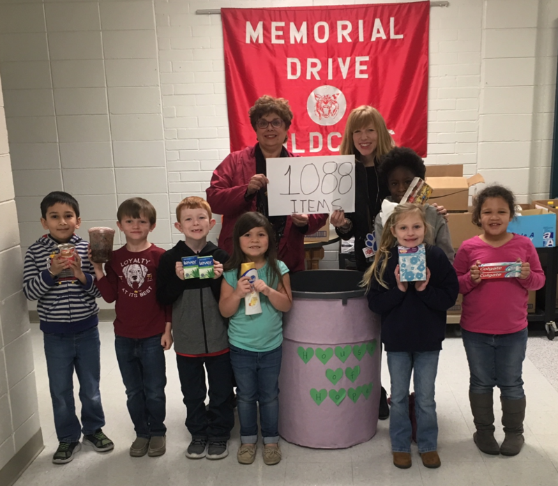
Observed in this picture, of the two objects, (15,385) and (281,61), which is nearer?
(15,385)

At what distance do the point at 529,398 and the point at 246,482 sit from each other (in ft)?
5.40

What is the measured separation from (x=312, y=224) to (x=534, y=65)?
282cm

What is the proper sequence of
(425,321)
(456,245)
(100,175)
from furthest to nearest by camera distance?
1. (100,175)
2. (456,245)
3. (425,321)

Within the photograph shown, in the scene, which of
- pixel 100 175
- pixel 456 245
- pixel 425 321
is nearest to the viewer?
pixel 425 321

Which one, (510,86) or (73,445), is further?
(510,86)

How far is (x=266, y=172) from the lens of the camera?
2.44 m

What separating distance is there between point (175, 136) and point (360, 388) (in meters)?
2.82

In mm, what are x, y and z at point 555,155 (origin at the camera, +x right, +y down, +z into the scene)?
(2225, -701, 4160)

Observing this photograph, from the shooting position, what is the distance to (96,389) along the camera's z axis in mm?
2432

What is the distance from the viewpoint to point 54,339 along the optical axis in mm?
2287

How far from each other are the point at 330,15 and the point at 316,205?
2.40 meters

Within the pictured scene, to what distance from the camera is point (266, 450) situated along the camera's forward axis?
90.6 inches

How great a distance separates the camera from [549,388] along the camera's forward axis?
9.66 ft

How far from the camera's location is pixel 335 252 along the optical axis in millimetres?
4527

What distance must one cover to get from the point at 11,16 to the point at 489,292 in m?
4.13

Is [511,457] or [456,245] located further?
[456,245]

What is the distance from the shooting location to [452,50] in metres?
4.16

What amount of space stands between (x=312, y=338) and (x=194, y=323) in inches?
20.3

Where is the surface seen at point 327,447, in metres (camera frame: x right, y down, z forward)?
(0.22, 0.93, 2.36)

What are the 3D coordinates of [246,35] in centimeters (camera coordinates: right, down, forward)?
(-26, -166, 413)

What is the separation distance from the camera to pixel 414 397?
229 centimetres

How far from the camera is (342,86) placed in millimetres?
4207
